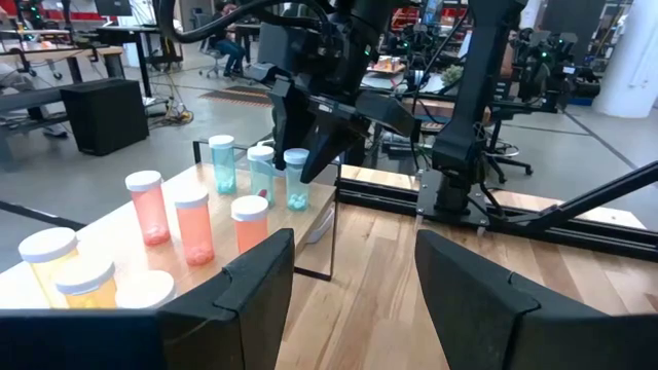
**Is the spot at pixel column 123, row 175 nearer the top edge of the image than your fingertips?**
yes

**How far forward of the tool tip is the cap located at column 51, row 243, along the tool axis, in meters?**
approximately 0.072 m

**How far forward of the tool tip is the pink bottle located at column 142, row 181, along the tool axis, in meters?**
approximately 0.158 m

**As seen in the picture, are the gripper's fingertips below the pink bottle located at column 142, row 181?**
yes

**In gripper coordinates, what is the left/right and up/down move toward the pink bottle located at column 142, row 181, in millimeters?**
164 mm to the left; 32 mm down

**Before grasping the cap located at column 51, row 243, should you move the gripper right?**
no

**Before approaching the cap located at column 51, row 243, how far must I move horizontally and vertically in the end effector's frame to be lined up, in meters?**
0.173 m to the left; 0.041 m down

